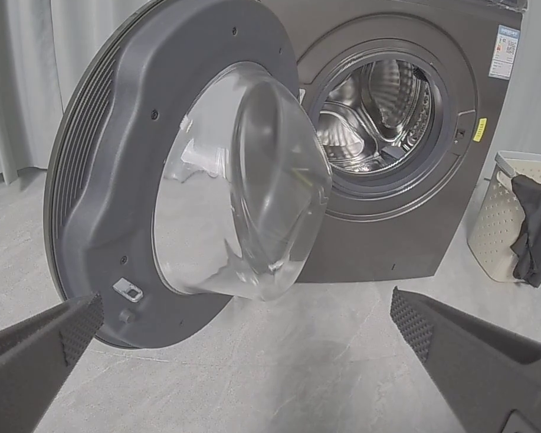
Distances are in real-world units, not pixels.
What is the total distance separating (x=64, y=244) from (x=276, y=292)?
0.679ft

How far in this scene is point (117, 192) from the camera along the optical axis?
209 mm

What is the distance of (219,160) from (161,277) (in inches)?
5.35

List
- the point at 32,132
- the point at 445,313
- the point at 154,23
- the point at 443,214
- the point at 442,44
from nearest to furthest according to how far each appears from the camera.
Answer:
the point at 445,313, the point at 154,23, the point at 442,44, the point at 443,214, the point at 32,132

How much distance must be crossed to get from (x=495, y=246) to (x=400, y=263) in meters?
0.350

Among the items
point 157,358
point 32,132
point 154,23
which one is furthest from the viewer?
point 32,132

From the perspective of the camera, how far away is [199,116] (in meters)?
0.252

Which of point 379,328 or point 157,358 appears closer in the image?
point 157,358

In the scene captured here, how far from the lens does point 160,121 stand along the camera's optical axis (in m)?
0.220

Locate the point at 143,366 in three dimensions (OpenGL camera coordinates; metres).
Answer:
(-0.265, -0.337, -0.624)

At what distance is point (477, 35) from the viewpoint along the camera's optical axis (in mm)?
477

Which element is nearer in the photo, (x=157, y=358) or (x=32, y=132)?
(x=157, y=358)

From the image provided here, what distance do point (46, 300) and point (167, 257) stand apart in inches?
26.06

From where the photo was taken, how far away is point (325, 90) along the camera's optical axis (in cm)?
54.1

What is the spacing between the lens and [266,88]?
0.303 m

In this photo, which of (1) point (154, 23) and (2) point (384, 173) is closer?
(1) point (154, 23)

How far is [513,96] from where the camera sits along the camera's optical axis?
45.94 inches

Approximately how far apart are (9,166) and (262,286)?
1.171 m

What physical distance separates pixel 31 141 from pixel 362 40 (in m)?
1.267

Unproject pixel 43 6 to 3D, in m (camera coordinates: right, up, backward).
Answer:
(-0.791, 0.688, -0.721)

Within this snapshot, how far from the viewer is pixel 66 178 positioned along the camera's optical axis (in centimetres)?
19.7

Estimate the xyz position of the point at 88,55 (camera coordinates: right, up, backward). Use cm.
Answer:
(-66.3, 55.7, -88.8)

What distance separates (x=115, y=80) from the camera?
0.192 m
